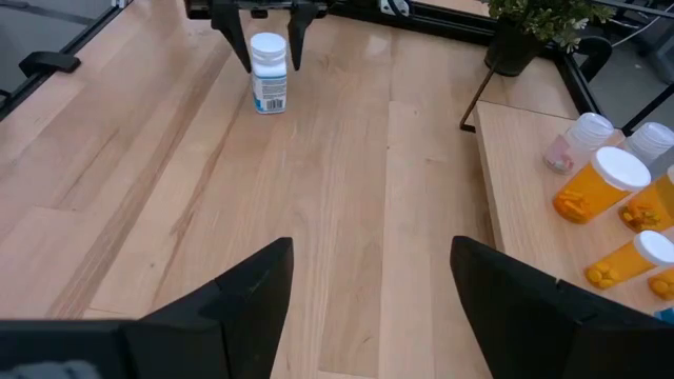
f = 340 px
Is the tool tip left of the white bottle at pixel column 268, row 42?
No
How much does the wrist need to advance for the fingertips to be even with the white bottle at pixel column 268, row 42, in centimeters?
30.9 centimeters
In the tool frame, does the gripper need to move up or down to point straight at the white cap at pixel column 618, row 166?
Down
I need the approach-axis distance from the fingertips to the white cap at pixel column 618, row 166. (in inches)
7.1 inches
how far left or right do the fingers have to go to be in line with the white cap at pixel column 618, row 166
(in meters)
0.227 meters to the right
